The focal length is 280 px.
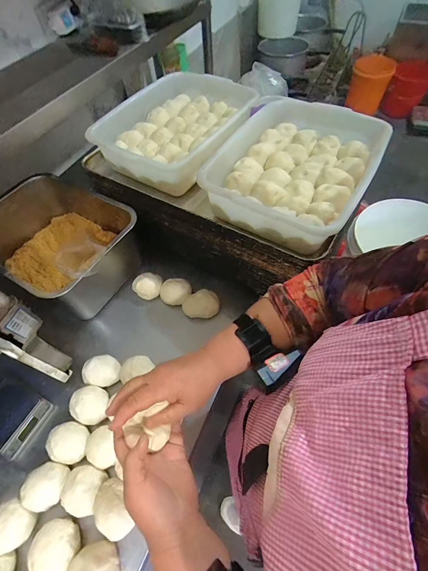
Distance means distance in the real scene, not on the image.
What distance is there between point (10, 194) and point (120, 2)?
548 millimetres

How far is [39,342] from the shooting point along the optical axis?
49.5cm

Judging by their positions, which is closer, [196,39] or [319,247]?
[319,247]

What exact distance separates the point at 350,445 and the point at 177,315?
0.469 metres

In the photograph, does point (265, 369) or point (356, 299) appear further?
point (265, 369)

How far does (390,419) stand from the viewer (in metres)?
0.197

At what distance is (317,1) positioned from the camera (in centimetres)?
194.9

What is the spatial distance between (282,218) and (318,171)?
0.198 m

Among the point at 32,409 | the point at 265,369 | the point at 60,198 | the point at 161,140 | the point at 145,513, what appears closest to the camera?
the point at 145,513

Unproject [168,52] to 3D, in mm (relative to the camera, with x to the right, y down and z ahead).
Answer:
(-170, -865, 1040)

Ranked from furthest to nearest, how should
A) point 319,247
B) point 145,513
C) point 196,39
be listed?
1. point 196,39
2. point 319,247
3. point 145,513

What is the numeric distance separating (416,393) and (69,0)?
112.2 cm

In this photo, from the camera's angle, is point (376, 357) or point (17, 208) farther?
point (17, 208)

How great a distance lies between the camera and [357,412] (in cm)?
21.6

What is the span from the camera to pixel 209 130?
2.117 ft

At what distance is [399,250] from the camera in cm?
27.9

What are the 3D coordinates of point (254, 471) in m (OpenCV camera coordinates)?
(0.046, 0.213, 0.322)

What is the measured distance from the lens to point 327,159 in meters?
0.571

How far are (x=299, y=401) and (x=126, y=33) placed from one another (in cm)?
94.8

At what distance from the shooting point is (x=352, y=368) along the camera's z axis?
239mm

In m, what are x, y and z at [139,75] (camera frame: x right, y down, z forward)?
(-0.310, -0.872, 1.166)

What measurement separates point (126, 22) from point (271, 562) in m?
1.053

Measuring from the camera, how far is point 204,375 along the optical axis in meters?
0.346
